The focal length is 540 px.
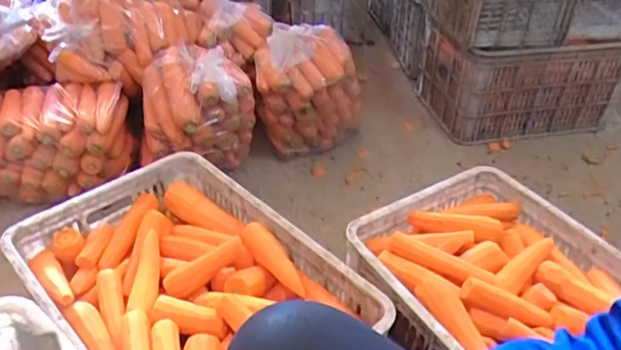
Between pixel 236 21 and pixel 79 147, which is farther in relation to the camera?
pixel 236 21

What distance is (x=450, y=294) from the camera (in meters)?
0.77

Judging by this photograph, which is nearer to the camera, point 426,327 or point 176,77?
point 426,327

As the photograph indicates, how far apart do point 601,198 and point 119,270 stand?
3.914 feet

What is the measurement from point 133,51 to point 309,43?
459 mm

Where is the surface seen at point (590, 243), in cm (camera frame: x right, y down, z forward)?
(45.3, 11.1, 87.8)

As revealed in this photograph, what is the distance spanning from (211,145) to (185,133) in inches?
3.96

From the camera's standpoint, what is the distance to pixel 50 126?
1.22 meters

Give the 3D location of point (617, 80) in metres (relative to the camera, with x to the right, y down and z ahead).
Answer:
(0.863, -0.265, 1.530)

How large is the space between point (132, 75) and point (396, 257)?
0.91 meters

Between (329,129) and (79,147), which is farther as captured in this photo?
(329,129)

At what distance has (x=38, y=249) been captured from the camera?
2.964 feet

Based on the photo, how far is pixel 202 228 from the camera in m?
0.96

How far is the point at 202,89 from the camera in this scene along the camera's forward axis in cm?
127.6

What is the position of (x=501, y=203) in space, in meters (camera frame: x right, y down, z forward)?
(0.341, 0.051, 0.973)

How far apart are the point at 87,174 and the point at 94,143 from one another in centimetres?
8.5

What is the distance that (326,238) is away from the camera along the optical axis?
1.30 metres

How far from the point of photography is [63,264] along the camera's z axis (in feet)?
2.97

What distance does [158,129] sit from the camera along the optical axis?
130.7cm

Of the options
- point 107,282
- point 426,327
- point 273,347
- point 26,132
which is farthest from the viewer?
point 26,132

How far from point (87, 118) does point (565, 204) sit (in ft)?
3.92

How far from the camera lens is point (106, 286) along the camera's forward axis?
32.43 inches

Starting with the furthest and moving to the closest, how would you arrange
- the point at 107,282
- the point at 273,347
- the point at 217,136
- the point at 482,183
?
the point at 217,136, the point at 482,183, the point at 107,282, the point at 273,347
